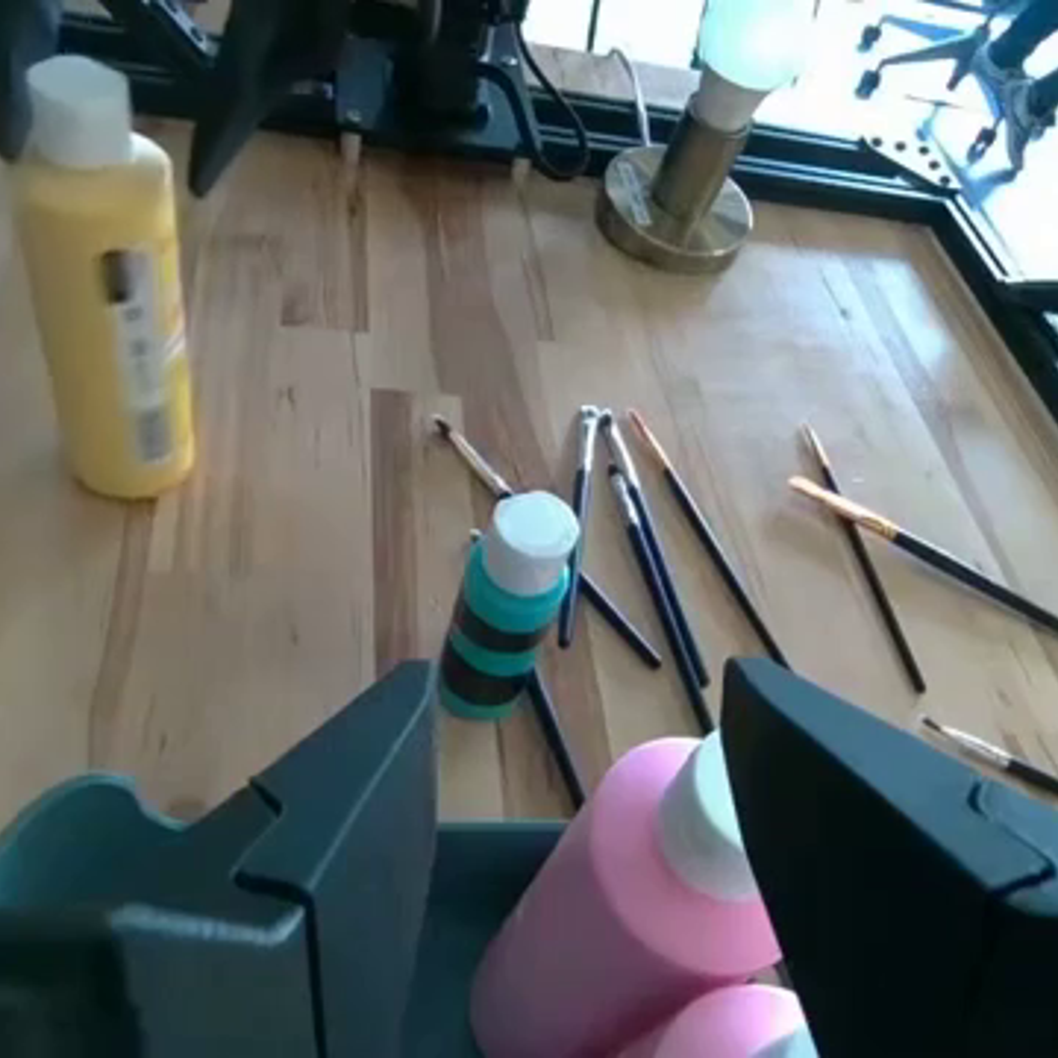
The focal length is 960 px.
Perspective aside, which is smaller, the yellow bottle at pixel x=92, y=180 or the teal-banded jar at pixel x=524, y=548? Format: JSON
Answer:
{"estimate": "teal-banded jar"}
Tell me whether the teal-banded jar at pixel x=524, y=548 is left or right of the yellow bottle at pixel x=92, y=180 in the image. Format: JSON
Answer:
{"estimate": "right"}
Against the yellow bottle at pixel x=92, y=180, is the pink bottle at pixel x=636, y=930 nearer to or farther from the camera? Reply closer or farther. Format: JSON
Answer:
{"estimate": "closer"}
